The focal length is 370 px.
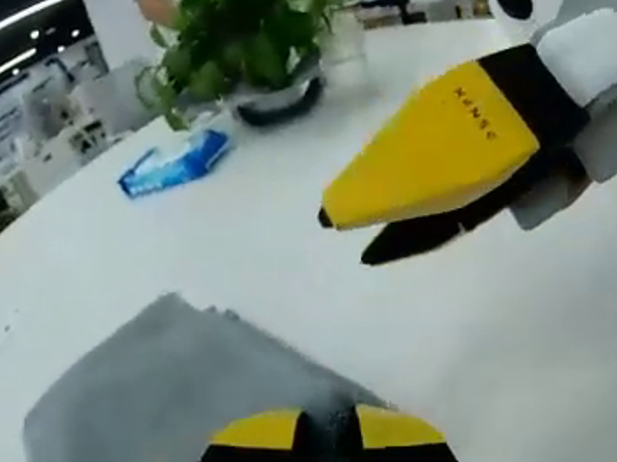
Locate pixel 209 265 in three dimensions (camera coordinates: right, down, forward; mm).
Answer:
(-90, 30, 330)

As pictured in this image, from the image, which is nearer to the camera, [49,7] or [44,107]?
[44,107]

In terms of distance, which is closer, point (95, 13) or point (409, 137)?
point (409, 137)

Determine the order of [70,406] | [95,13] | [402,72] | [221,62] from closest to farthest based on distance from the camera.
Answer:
[70,406] < [221,62] < [402,72] < [95,13]

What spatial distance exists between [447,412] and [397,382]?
3.4 centimetres

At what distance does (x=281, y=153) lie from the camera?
0.50 m

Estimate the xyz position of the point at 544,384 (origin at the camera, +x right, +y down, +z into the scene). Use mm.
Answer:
(123, 79, 154)

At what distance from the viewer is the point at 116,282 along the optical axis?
0.35m

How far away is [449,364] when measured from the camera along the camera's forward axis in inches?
7.26

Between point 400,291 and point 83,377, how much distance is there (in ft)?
0.69

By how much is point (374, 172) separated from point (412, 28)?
5.033ft

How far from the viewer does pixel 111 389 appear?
17.1 centimetres

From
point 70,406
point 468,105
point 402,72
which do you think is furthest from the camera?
point 402,72

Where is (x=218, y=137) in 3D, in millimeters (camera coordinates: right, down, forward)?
(-142, -148, 561)

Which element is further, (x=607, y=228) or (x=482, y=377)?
(x=607, y=228)

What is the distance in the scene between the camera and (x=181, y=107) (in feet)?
1.96

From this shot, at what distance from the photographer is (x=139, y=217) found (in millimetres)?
474

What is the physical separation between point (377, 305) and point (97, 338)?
247 millimetres

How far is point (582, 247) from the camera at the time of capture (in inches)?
8.53

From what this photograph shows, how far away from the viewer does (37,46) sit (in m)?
4.05

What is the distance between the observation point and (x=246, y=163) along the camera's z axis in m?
0.51

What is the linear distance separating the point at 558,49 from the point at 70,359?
0.38 m

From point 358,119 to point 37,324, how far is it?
0.51 m
